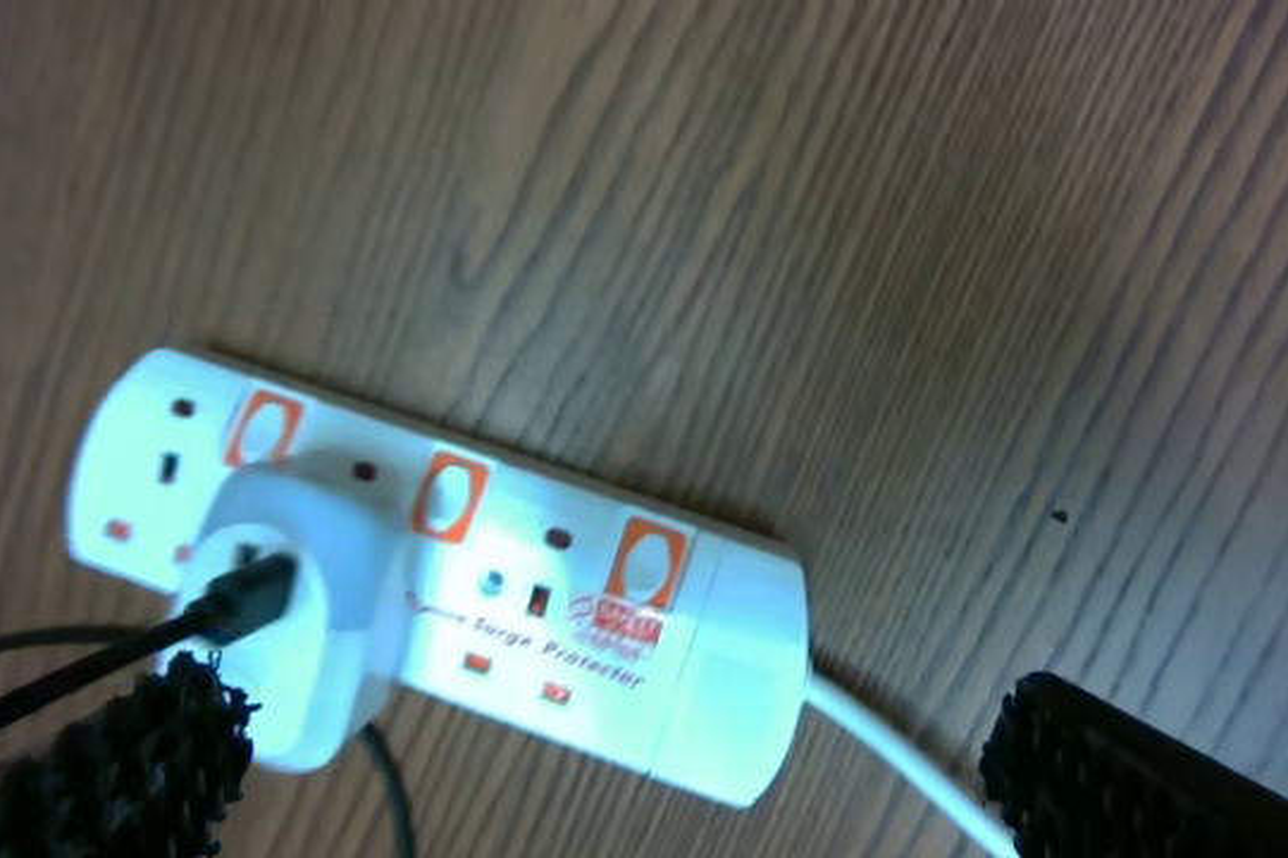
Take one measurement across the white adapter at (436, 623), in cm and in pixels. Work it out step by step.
Physical size ≈ 20.6 cm
Opposite edges: (70, 505), (789, 737)
Size in pixels = sqrt((789 - 70)^2 + (737 - 505)^2) = 756 px
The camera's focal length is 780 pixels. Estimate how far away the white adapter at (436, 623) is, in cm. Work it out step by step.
Depth = focal length * physical size / size in pixels = 780 * 20.6 / 756 = 21.3 cm
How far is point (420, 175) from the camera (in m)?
0.22
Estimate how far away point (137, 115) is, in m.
0.23
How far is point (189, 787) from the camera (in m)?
0.08
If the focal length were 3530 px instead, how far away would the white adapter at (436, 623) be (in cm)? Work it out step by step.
Depth = focal length * physical size / size in pixels = 3530 * 20.6 / 756 = 96.2 cm
